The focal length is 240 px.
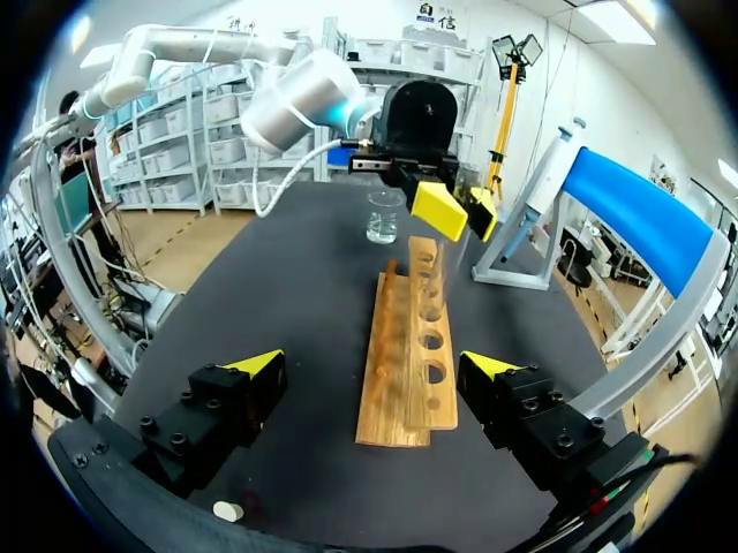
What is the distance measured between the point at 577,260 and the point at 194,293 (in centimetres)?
174.9

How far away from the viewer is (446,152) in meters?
0.212

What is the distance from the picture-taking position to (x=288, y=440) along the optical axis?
177 mm

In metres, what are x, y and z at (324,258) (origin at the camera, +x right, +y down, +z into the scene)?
(-0.084, -0.018, 0.409)

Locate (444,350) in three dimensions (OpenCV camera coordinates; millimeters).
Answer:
(56, 65, 180)

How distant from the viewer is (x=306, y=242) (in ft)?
1.457

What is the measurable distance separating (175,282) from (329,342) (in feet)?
5.656

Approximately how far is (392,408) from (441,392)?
7.6cm

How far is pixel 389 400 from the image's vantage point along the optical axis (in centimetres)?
21.1

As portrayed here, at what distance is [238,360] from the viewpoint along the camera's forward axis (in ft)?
0.783

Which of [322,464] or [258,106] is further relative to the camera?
[258,106]

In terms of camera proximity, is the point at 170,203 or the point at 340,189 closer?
the point at 340,189

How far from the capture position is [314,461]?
0.164 metres

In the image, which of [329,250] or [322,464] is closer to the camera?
[322,464]

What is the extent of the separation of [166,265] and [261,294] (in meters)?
1.885

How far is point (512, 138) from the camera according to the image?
183.7 cm

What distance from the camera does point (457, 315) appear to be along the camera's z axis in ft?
1.075

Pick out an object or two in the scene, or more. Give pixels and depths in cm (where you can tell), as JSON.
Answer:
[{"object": "glass beaker", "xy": [384, 217]}, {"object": "rack", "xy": [408, 357], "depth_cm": 17.7}]
